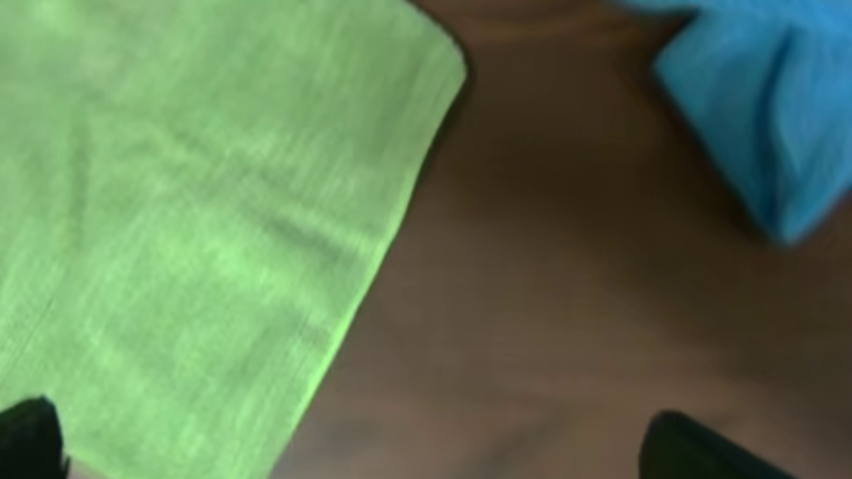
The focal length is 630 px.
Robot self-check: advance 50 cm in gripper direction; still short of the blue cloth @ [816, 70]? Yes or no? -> no
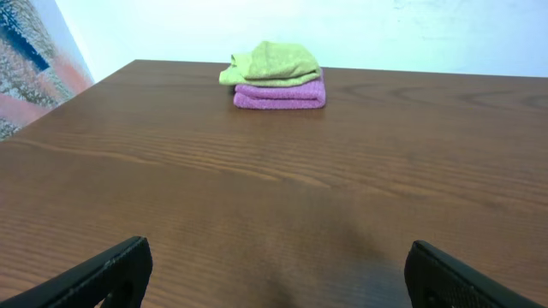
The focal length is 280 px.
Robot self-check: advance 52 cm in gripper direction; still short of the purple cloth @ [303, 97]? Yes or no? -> no
